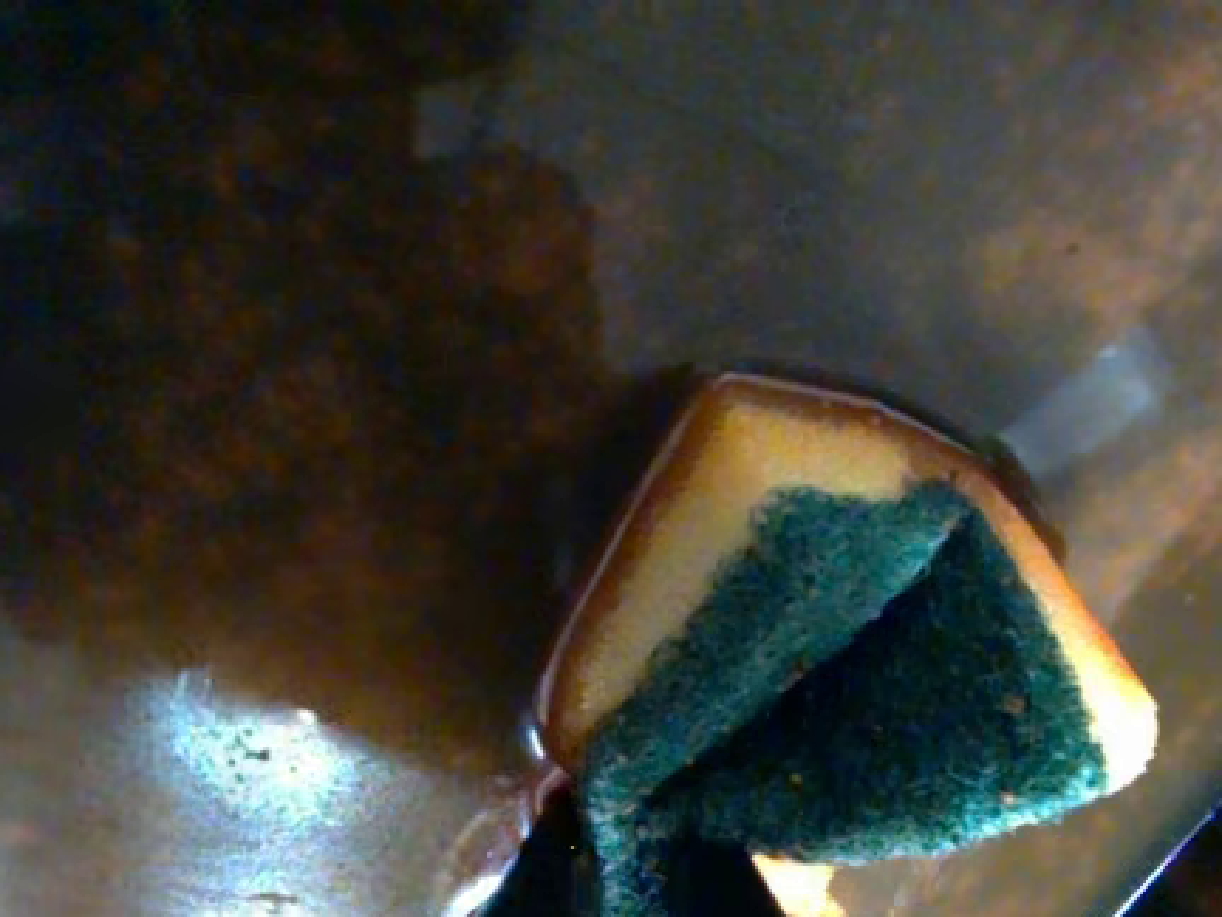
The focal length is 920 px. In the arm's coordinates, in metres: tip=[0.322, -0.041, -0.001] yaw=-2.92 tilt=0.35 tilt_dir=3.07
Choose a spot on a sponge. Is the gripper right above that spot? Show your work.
Sponge: at (852, 652)
Spot straight below the gripper: (620, 836)
Error right in the picture ≈ 0.024 m
Error up in the picture ≈ 0.020 m
Picture right, in the arm's axes = (cos(yaw), sin(yaw)) = (cos(-2.92), sin(-2.92)) = (-0.976, -0.220)
Picture up, in the arm's axes = (-sin(yaw), cos(yaw)) = (0.220, -0.976)
Move = error right * picture right + error up * picture up = 0.024 * (-0.976, -0.220) + 0.020 * (0.220, -0.976) = (-0.019, -0.025) m
Target = tip + move = (0.322, -0.041) + (-0.019, -0.025) = (0.303, -0.066) m
Length of the move = sqrt((-0.019)^2 + (-0.025)^2) = 0.031 m
Lined up (within 0.02 m)? 0.031 >= 0.02, so no
